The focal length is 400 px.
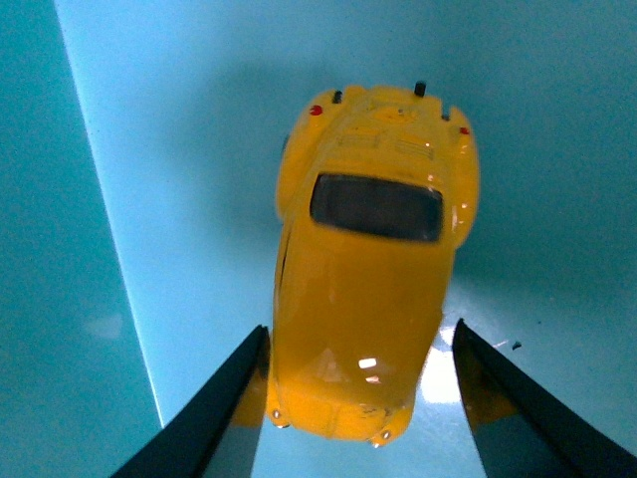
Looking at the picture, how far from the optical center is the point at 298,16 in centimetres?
11.8

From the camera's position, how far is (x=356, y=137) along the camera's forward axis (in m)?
0.086

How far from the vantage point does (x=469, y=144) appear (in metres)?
0.093

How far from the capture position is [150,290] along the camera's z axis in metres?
0.155

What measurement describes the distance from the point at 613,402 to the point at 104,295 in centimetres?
17.6

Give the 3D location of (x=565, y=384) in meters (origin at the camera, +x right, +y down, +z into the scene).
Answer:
(0.079, 0.045, 0.126)

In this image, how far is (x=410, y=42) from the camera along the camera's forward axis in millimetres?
113

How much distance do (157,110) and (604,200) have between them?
143 mm

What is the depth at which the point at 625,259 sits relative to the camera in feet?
0.370

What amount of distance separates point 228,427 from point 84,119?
0.126 metres

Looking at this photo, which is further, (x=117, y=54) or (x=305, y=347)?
(x=117, y=54)

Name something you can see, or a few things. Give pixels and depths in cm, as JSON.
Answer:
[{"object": "yellow beetle toy", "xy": [368, 290], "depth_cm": 8.1}]

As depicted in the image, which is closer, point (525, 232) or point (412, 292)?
point (412, 292)

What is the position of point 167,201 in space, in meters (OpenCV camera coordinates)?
(-0.055, -0.016, 0.144)

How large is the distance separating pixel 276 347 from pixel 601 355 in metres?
0.102

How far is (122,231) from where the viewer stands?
0.495 ft

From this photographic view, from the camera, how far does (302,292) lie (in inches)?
3.32

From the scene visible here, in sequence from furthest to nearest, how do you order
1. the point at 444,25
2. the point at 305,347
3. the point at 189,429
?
the point at 444,25
the point at 305,347
the point at 189,429
